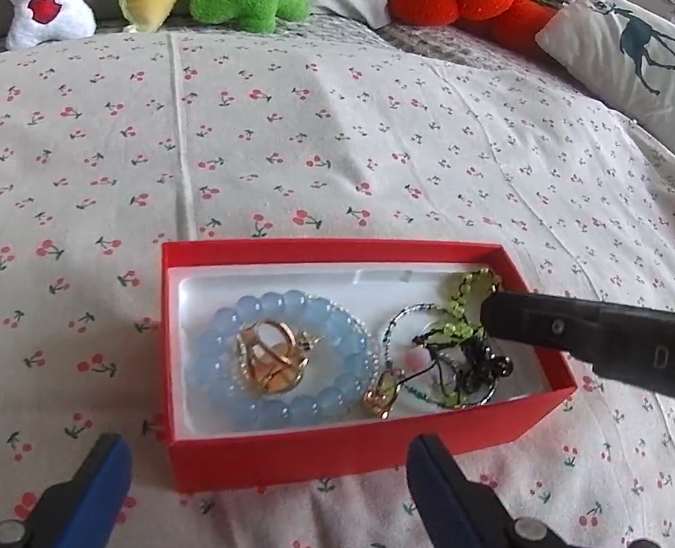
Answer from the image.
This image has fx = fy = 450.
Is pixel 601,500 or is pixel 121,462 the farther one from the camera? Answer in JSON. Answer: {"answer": "pixel 601,500"}
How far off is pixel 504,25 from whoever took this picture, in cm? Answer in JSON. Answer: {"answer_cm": 73}
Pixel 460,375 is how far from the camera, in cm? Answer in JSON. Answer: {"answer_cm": 19}
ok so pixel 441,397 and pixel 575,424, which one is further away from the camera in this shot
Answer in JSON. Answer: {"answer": "pixel 575,424"}
